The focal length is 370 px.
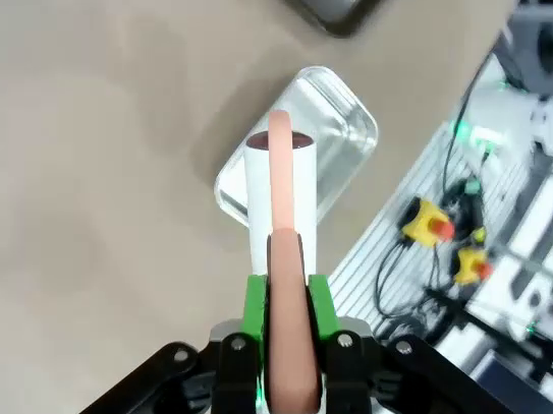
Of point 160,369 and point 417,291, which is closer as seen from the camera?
point 160,369

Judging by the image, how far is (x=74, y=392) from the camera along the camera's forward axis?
0.423m

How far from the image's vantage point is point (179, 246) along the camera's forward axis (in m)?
0.424

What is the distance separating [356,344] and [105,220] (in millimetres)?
349

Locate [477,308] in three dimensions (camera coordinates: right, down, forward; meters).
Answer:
(0.570, 0.294, 0.923)

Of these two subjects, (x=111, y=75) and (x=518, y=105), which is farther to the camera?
(x=518, y=105)

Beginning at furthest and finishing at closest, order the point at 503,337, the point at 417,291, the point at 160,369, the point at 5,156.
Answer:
the point at 417,291
the point at 503,337
the point at 5,156
the point at 160,369

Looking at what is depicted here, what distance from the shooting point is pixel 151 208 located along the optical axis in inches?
15.62

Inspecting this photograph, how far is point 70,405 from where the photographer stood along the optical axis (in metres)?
0.426

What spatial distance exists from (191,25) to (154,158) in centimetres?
14.7

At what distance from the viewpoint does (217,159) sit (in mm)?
409

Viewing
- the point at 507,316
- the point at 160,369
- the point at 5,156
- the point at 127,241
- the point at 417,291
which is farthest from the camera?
the point at 507,316

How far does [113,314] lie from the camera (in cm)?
41.6

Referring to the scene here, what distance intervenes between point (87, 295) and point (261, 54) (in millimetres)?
347

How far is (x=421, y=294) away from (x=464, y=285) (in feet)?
0.513

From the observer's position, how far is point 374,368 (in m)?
0.103

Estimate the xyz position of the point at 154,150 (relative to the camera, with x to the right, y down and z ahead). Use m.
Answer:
(-0.131, -0.060, 0.379)

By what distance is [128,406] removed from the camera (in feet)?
0.268

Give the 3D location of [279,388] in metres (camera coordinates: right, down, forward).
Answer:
(0.001, 0.057, 0.106)

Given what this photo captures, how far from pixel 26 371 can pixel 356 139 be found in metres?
0.537

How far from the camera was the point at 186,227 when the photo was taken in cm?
42.0

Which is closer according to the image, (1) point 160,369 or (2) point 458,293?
(1) point 160,369

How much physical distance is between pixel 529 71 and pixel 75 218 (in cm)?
243.8
